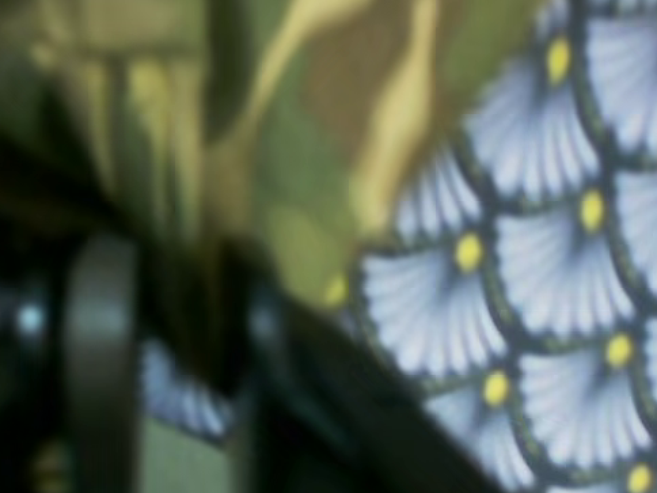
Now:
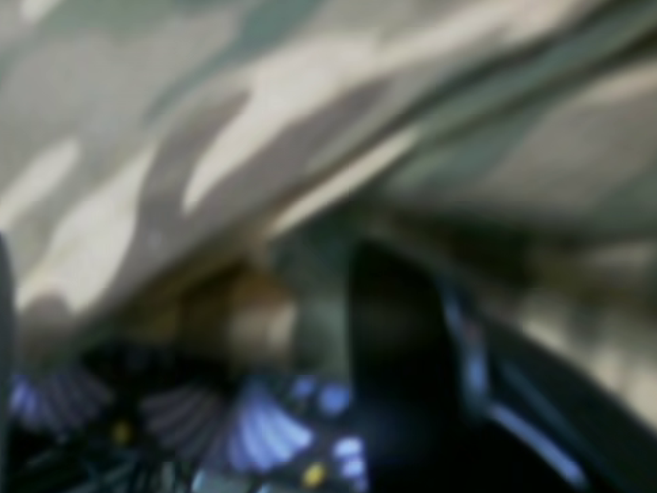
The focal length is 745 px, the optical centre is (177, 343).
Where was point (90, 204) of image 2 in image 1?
out of view
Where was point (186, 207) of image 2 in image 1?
out of view
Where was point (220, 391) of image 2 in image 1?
out of view
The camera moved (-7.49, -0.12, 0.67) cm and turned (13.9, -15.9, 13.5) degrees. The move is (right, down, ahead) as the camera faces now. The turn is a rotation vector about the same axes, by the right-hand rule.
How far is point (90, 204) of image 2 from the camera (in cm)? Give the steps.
In image 1: out of view, so can't triangulate
Depth: about 13.0 cm
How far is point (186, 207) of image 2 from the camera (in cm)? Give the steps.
In image 1: out of view, so can't triangulate
Depth: about 12.4 cm
